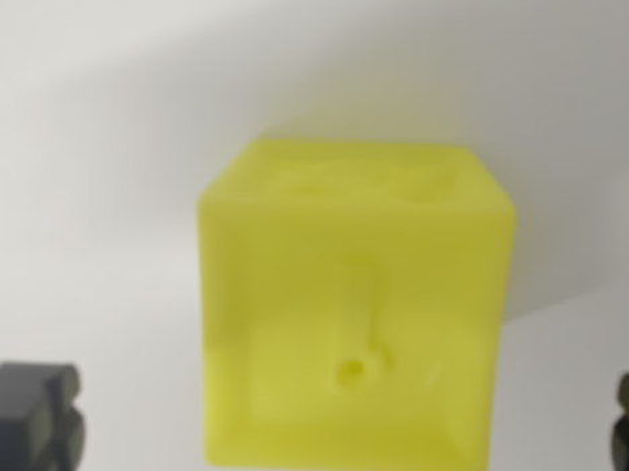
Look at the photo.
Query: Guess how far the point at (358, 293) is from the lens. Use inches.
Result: 4.7 inches.
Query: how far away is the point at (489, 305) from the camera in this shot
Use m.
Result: 0.117 metres.
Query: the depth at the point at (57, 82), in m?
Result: 0.162 metres.
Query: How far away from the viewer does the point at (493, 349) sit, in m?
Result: 0.119 metres.
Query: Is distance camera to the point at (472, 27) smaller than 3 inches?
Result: No.
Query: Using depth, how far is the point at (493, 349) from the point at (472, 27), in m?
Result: 0.075 metres.
